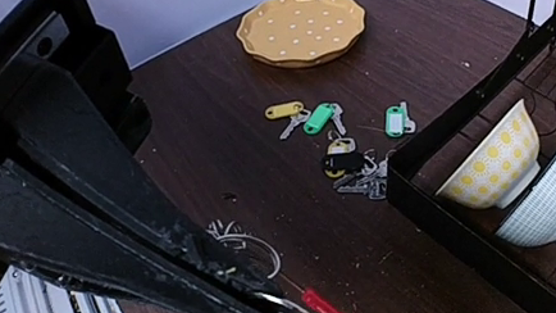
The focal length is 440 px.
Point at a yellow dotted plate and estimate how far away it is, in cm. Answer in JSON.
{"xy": [301, 27], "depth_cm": 66.5}
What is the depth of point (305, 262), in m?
0.398
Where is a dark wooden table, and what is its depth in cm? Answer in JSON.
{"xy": [208, 146], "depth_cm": 52.3}
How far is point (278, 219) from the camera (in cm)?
43.6
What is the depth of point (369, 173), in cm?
46.0
